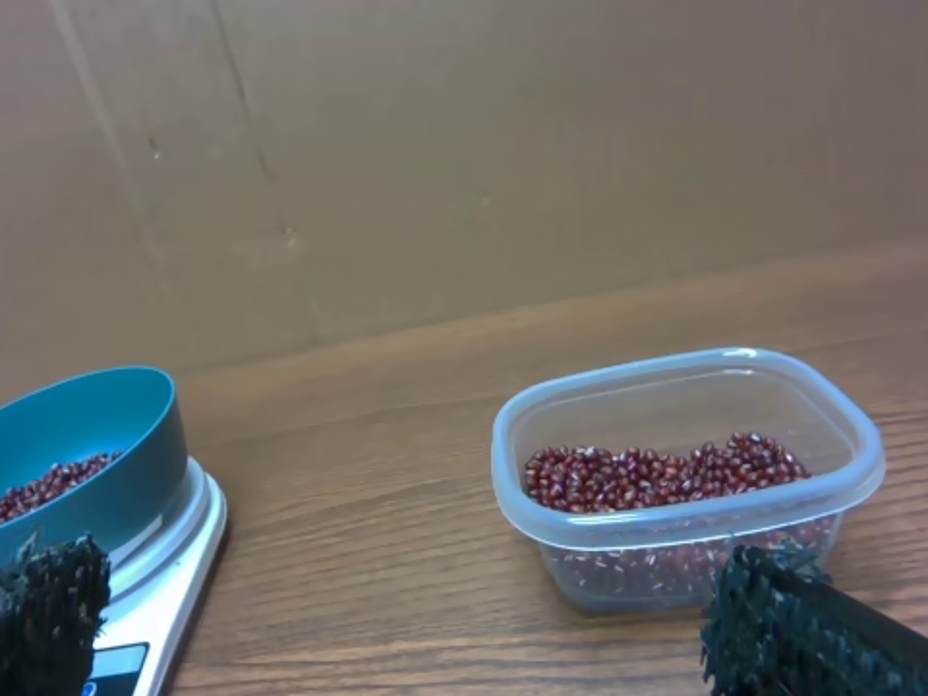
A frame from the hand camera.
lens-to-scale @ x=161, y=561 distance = 0.351 metres.
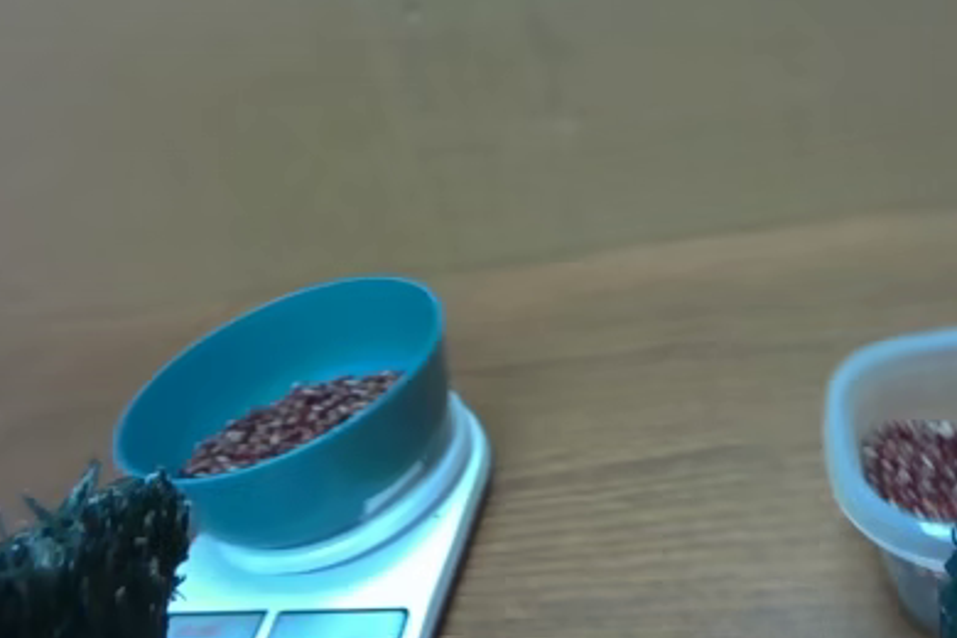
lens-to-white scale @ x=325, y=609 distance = 0.358 metres.
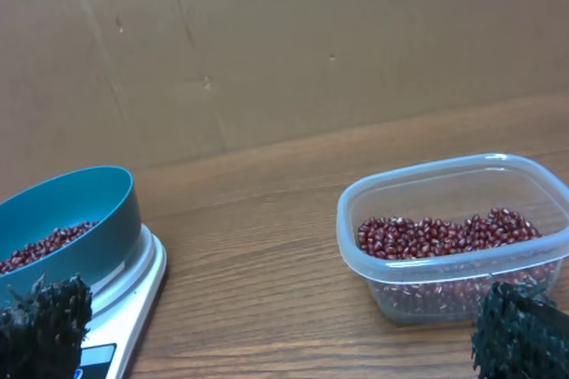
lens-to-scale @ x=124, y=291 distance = 0.352 metres.
